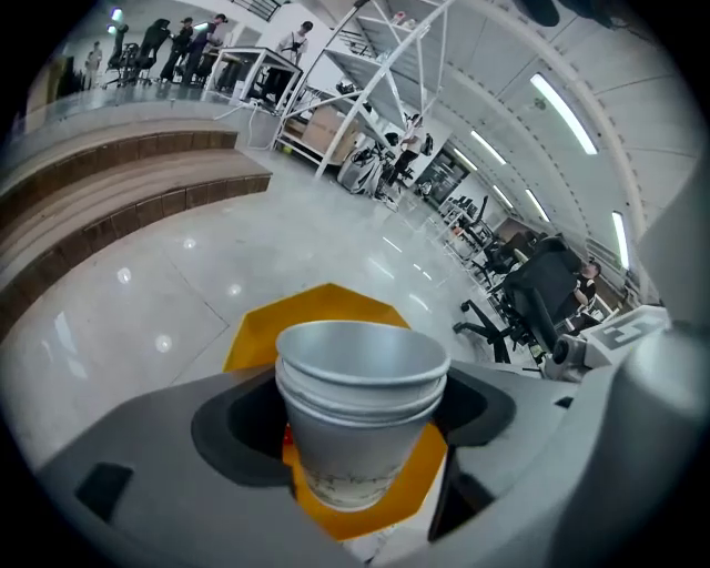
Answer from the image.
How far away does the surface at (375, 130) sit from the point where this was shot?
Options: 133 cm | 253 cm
133 cm

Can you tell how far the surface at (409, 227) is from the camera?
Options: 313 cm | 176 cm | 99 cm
176 cm

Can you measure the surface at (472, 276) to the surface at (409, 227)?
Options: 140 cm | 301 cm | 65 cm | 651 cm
140 cm

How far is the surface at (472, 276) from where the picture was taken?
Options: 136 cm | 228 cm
228 cm

